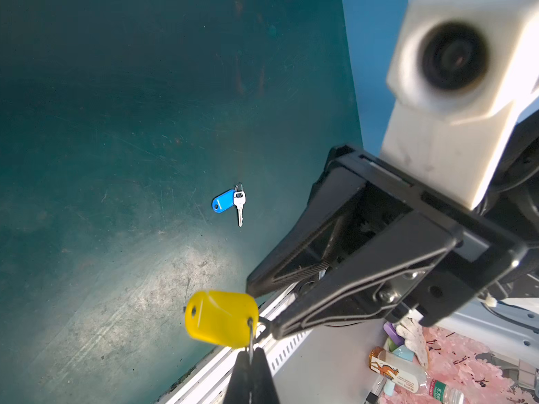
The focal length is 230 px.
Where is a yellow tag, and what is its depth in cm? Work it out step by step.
Position in the image: (218, 312)
Endpoints: (185, 311), (257, 323)
Span in pixels = √((257 − 185)² + (323 − 311)²) = 73 px
Actual span ≈ 3.6 cm
Depth = focal length × actual span / span in pixels = 230 × 3.6 / 73 = 11.3 cm
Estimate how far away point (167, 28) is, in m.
0.28
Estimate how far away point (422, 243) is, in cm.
10.2
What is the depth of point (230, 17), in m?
0.34
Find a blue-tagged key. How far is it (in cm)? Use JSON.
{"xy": [223, 202], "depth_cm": 35.0}
